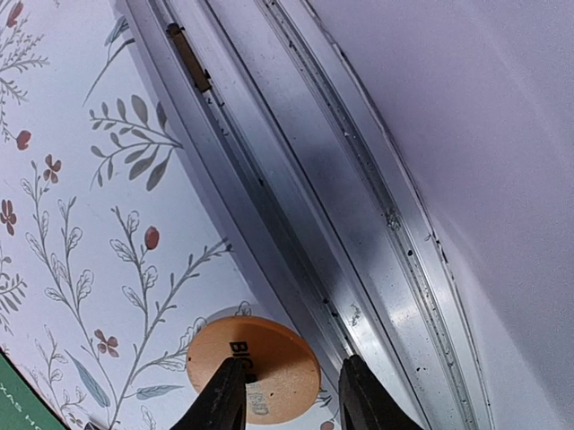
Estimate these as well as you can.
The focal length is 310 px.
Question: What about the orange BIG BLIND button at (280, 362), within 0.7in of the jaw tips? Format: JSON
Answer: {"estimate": true}

